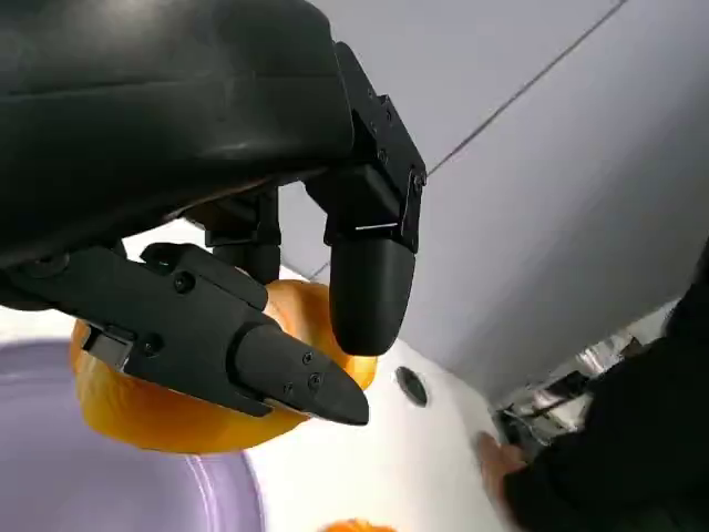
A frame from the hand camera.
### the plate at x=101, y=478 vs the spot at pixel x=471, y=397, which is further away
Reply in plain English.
Looks like the spot at pixel x=471, y=397.

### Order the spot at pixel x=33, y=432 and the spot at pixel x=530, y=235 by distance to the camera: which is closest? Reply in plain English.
That's the spot at pixel x=33, y=432.

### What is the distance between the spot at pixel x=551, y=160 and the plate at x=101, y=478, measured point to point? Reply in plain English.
Roughly 412 millimetres.

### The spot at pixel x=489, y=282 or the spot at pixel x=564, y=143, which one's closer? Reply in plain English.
That would be the spot at pixel x=564, y=143.

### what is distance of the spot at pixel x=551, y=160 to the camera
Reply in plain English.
Roughly 401 millimetres from the viewpoint.

